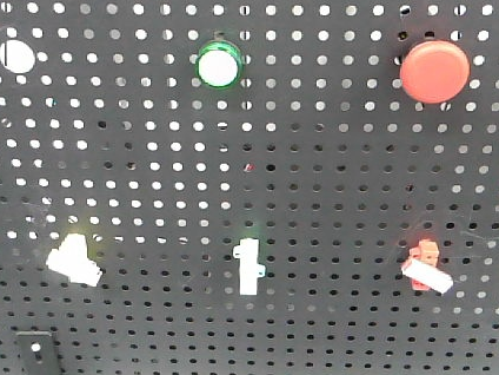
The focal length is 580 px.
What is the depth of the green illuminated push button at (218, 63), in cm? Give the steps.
Actual size ≈ 2.8 cm
Endpoints: (195, 63), (241, 63)
Size in pixels = 241 - 195 = 46 px
Depth = focal length × actual size / size in pixels = 580 × 2.8 / 46 = 35.3 cm
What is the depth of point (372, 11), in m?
0.341
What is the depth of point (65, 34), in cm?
35.4
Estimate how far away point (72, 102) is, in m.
0.374
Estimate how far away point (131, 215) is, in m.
0.412
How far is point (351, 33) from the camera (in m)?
0.346
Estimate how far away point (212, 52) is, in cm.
34.4
